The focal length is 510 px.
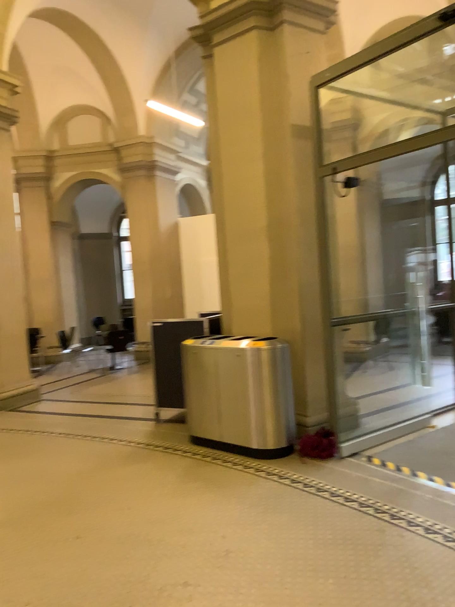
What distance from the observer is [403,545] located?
285cm

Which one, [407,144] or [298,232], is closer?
[407,144]

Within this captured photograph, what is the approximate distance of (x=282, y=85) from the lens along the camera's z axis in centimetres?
487

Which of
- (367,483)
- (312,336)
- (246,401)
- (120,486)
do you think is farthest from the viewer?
(312,336)

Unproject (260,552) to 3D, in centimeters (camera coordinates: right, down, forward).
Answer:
(18, 142, 287)

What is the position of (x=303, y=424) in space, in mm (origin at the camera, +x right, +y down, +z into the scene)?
(712, 1166, 4805)

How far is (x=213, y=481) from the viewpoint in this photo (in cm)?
393

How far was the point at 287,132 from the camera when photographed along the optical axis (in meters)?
4.84

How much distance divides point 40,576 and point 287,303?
3.11m

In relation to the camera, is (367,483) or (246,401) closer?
(367,483)

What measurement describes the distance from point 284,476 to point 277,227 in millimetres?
2317

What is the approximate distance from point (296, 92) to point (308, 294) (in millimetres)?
1932

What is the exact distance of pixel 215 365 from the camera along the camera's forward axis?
15.2 feet

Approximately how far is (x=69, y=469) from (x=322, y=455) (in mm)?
2183

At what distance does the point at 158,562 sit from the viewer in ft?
9.37

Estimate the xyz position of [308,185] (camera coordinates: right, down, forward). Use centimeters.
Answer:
(75, -109, 474)

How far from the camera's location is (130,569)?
9.20ft

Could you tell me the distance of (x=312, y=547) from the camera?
2.88 meters

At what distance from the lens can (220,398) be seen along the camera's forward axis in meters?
4.62

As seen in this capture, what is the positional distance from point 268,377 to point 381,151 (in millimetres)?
2050

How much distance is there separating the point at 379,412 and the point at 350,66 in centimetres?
312

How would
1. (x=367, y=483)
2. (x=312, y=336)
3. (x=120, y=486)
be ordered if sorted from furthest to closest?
(x=312, y=336) → (x=120, y=486) → (x=367, y=483)

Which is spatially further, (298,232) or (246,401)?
(298,232)
